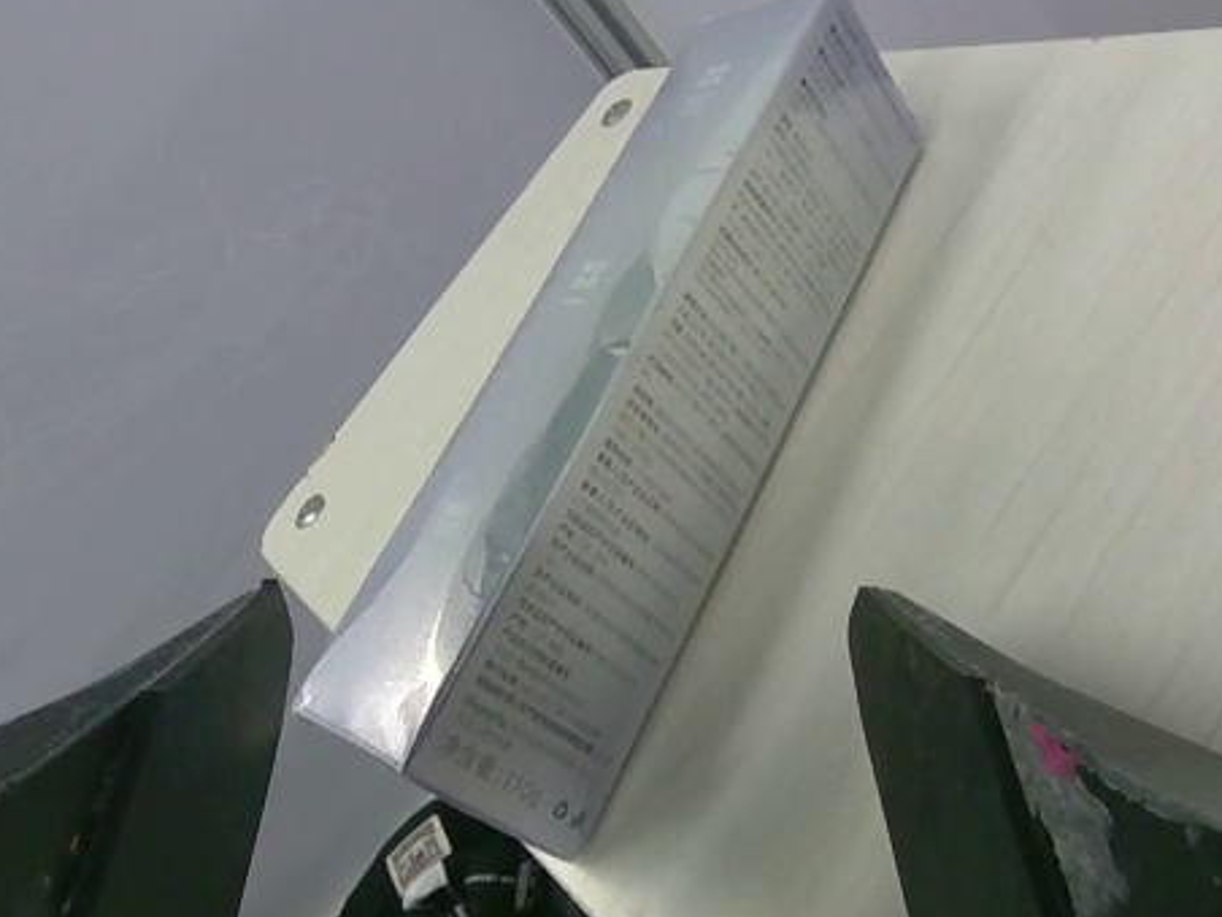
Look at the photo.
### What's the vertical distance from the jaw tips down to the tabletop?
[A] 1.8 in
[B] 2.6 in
A

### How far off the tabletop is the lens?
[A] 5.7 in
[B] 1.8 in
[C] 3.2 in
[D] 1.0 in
A

